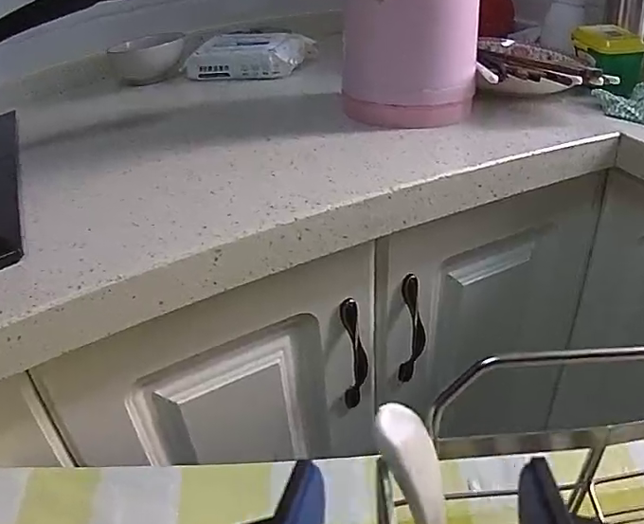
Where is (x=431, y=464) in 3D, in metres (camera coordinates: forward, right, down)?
(0.157, 0.030, 0.058)

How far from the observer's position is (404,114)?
53.4 cm

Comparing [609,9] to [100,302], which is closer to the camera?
[100,302]

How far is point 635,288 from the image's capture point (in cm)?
60.3

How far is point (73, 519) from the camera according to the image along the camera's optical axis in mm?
311

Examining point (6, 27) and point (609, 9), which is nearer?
point (6, 27)

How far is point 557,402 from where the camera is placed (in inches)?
30.49

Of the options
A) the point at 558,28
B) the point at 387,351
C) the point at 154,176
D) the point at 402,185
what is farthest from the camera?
the point at 558,28

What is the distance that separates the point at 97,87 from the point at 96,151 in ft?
0.94

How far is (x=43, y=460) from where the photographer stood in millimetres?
405

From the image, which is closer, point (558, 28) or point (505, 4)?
point (558, 28)

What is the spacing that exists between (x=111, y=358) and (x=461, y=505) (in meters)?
0.26

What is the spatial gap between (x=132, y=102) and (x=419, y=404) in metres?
0.50

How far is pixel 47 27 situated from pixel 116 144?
1.233ft

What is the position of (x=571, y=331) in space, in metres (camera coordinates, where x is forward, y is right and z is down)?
(0.699, 0.319, 0.085)

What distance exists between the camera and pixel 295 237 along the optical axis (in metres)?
0.41

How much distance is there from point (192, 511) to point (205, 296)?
0.14 metres

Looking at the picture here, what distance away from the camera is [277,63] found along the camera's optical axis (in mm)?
707

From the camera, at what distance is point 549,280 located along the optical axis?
641 mm

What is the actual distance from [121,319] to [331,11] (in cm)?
77.7

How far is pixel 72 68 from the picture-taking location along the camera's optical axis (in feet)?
2.62

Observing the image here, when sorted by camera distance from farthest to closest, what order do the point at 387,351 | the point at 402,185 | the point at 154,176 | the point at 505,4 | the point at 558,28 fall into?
the point at 505,4
the point at 558,28
the point at 387,351
the point at 154,176
the point at 402,185

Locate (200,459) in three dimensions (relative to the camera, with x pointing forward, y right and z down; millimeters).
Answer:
(497, -113, 172)
